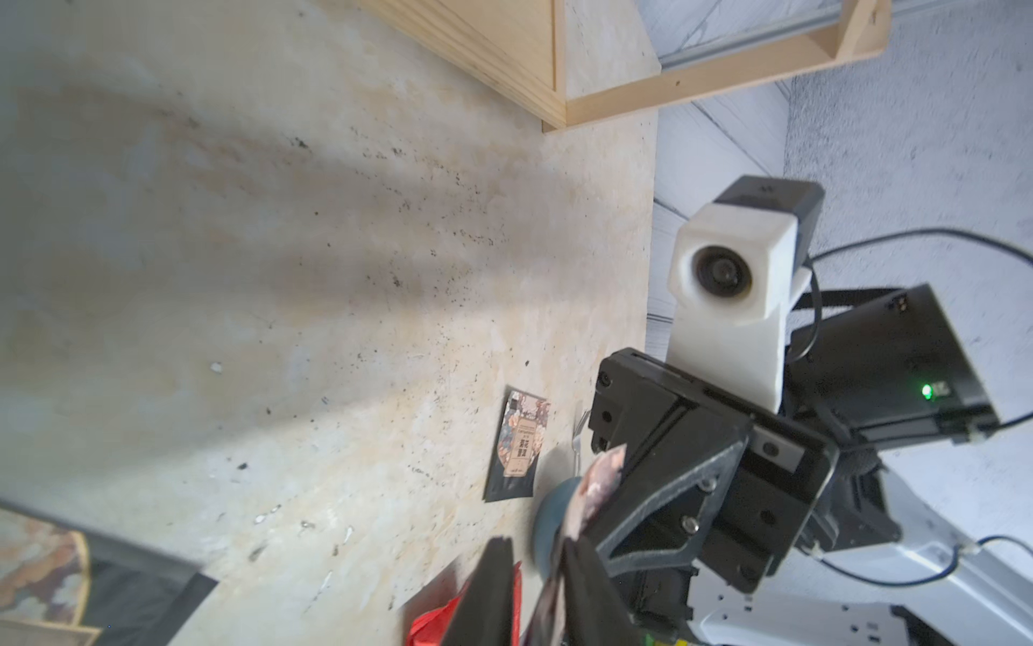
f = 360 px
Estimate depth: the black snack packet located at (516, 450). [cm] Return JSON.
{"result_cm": 32.6}

